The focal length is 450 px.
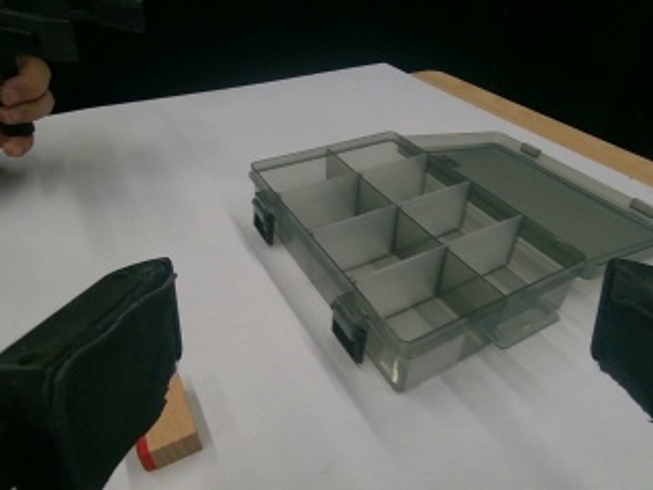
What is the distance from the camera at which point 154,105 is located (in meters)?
0.529

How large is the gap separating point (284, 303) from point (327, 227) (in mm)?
54

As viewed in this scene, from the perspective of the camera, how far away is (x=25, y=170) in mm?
408

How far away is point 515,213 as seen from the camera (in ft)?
0.911

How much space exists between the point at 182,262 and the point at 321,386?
0.138m

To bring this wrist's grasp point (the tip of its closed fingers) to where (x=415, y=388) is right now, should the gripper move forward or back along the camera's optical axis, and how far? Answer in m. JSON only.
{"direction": "forward", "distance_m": 0.115}

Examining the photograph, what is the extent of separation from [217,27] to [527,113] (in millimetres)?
650

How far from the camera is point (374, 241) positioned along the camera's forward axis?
11.57 inches

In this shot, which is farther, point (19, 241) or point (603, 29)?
point (603, 29)

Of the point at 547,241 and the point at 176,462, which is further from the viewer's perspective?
the point at 547,241

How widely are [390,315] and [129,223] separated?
0.693 ft

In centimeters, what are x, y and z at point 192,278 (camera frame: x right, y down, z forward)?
(-8.7, 2.2, 29.5)

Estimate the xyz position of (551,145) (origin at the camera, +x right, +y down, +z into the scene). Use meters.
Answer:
(0.233, -0.102, 0.445)

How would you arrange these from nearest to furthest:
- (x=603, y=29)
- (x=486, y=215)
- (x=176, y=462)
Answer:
1. (x=176, y=462)
2. (x=486, y=215)
3. (x=603, y=29)

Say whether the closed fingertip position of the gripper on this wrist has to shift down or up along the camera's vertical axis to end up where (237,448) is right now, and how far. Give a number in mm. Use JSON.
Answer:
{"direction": "down", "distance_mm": 86}

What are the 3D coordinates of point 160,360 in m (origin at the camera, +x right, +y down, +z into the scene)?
(-0.029, 0.021, 0.080)

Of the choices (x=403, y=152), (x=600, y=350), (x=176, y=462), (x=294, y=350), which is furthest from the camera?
(x=403, y=152)

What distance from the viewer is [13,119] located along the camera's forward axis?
350 millimetres

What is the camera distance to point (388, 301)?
25.5 cm

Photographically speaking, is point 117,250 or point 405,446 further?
point 117,250

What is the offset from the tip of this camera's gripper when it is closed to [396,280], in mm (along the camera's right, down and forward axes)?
(25, 14, 136)

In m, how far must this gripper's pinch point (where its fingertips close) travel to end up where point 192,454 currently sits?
0.146

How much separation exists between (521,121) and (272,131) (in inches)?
11.91

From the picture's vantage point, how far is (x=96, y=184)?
38.7 cm

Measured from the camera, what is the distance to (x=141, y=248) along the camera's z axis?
0.319 meters

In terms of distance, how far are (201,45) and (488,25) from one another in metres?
0.853

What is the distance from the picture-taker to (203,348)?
0.249 metres
